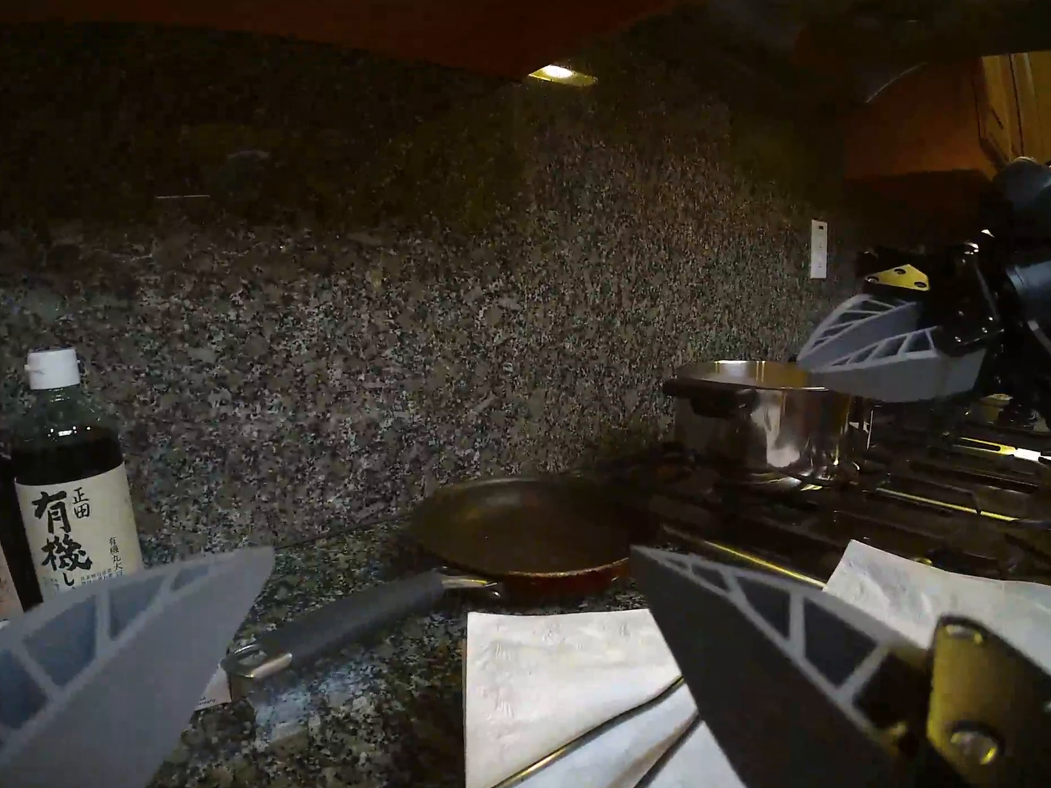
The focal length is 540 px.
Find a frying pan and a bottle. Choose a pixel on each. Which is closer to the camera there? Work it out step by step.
Frying pan: pixel (517, 535), depth ≈ 47.7 cm
Bottle: pixel (69, 466), depth ≈ 30.3 cm
Compare the depths: 30.3 < 47.7
Closer to the camera: bottle
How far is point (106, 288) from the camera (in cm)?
39.3
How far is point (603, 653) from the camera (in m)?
0.27
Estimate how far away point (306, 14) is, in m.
0.40
